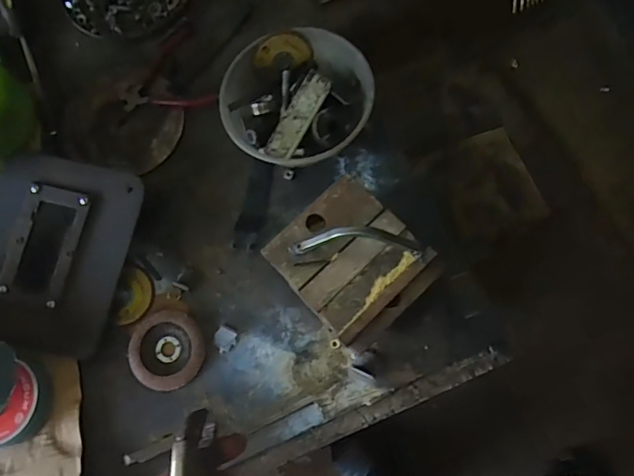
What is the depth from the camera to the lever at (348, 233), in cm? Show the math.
Edges: (289, 248), (421, 247)
True span across the view ≈ 13.2 cm
Span in pixels = √((421 - 289)² + (248 - 247)²) = 132 px
Focal length ≈ 490 px
Distance from the camera = focal length × true span / span in pixels = 490 × 13.2 / 132 = 49.0 cm
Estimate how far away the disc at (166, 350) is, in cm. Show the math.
Edges: (165, 309), (165, 392)
True span across the view ≈ 9.2 cm
Span in pixels = 392 - 309 = 83 px
Distance from the camera = focal length × true span / span in pixels = 490 × 9.2 / 83 = 54.3 cm
